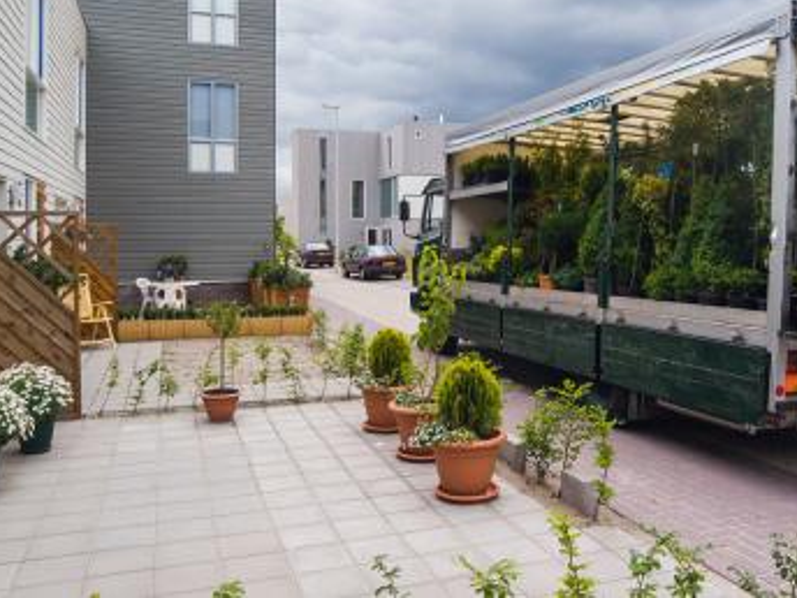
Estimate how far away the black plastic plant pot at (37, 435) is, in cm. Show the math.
Edge pixels: (37, 418), (37, 454)
Real size ≈ 26.8 cm
Apparent size = 454 - 418 = 36 px
Focal length ≈ 770 px
Depth = focal length · real size / apparent size = 770 · 26.8 / 36 = 573.2 cm
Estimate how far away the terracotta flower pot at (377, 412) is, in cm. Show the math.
Edge pixels: (378, 386), (378, 433)
Real size ≈ 40.0 cm
Apparent size = 433 - 386 = 47 px
Depth = focal length · real size / apparent size = 770 · 40.0 / 47 = 655.3 cm
